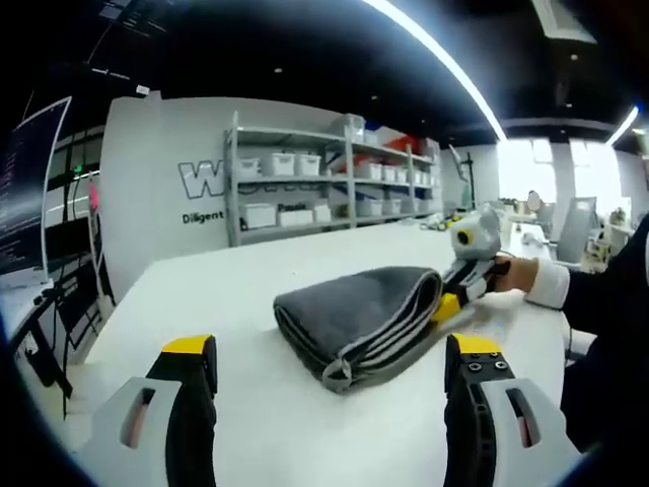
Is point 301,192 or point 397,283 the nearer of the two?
point 397,283

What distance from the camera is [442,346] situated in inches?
8.58

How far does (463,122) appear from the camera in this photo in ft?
11.524

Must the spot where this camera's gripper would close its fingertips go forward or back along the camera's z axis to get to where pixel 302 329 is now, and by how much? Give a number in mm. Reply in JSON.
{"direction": "forward", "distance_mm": 95}

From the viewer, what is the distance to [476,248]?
0.859ft

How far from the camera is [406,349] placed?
201mm

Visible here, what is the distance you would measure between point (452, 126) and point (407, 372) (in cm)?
535.5

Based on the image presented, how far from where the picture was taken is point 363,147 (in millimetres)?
3109

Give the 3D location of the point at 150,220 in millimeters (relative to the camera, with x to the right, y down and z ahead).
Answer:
(-2055, -254, 1852)

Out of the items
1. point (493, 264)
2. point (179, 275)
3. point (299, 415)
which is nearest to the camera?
point (299, 415)

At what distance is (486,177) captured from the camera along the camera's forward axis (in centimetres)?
456.6

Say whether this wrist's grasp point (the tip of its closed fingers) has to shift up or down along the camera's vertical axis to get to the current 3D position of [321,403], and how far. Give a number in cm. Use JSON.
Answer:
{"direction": "down", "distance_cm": 9.7}

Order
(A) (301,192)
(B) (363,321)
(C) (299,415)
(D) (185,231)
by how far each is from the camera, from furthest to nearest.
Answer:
(A) (301,192)
(D) (185,231)
(B) (363,321)
(C) (299,415)

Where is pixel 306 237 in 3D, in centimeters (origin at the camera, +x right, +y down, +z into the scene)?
(-11.8, -2.6, 116.4)

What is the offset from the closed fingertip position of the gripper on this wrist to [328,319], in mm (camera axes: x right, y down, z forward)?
(2, 30, 93)

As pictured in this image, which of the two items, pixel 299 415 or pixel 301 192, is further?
pixel 301 192

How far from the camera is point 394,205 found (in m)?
3.641

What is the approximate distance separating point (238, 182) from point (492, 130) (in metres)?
5.558

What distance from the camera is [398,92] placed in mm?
2732

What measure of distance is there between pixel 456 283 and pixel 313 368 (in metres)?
0.237

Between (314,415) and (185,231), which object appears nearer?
(314,415)

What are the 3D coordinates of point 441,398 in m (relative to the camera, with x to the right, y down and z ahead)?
(0.105, 0.144, 0.140)

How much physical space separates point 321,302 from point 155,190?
2.660 metres

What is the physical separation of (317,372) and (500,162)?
6494 mm

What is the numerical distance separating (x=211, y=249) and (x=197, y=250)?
0.617 feet

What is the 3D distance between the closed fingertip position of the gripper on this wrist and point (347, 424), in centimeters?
10.3

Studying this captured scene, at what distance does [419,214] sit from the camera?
13.540ft
